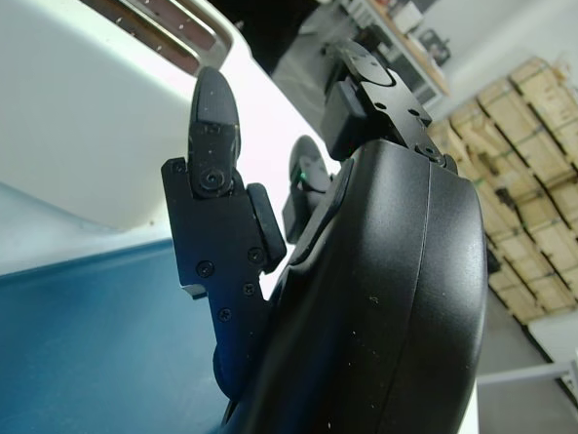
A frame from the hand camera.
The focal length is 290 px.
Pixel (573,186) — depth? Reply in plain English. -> 234 cm.
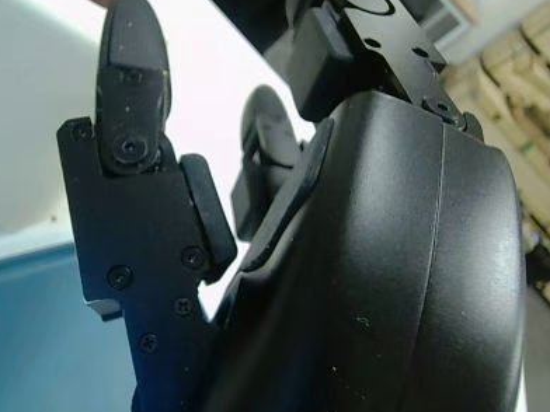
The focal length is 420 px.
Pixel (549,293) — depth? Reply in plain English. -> 319 cm.
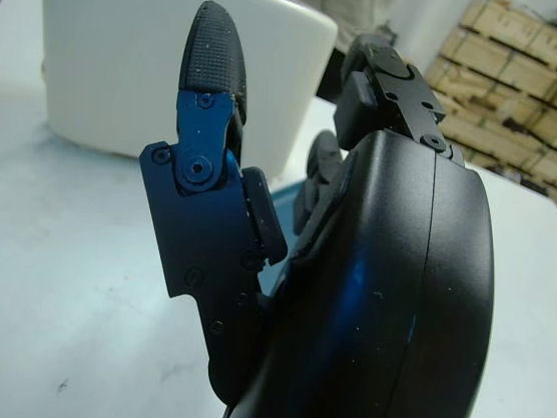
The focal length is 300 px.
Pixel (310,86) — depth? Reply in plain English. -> 25 cm.
